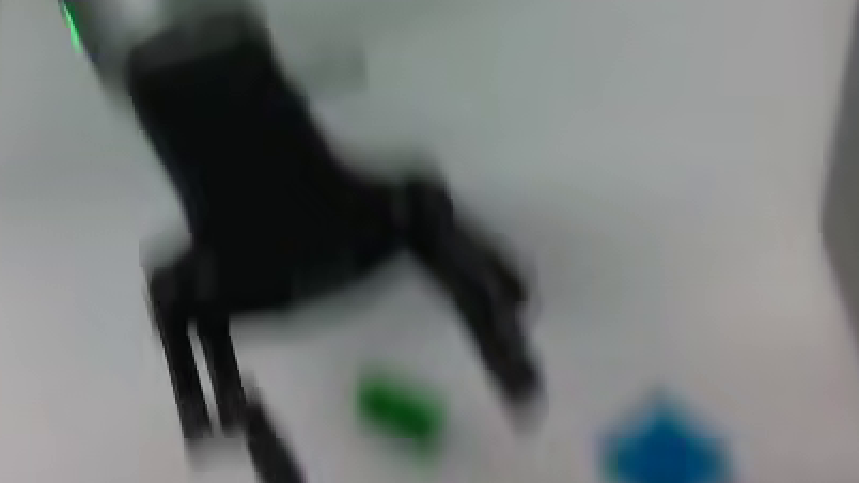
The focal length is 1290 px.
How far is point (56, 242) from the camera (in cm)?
54.8
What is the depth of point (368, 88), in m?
0.589
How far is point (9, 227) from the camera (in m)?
0.559
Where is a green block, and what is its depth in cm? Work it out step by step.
Location: (398, 411)
Endpoints: (357, 388), (441, 427)
Span in the image = sqrt((441 - 357)**2 + (427 - 388)**2) = 93 px
Real span ~ 3.2 cm
Depth = focal length * real span / span in the image = 1290 * 3.2 / 93 = 44.4 cm
